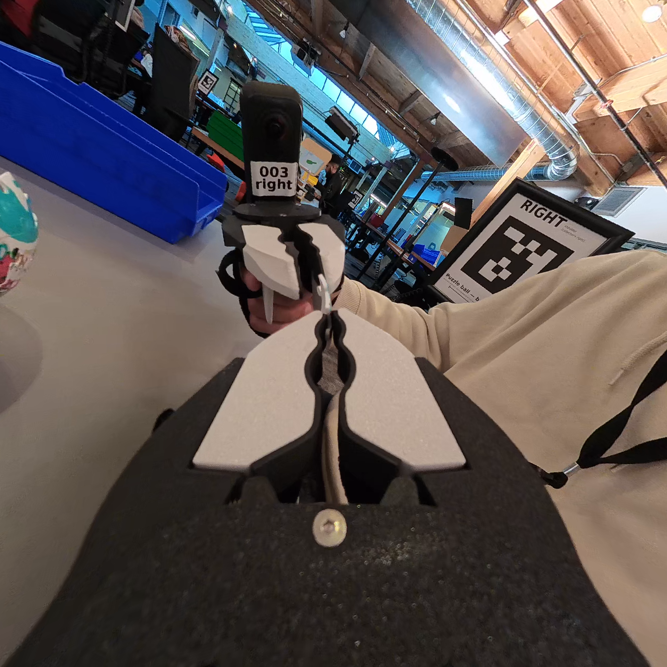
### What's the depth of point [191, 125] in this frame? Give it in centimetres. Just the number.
161.0

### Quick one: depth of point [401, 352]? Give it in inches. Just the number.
3.9

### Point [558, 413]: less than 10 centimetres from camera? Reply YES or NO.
NO

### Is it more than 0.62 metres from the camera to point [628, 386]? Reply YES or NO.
NO

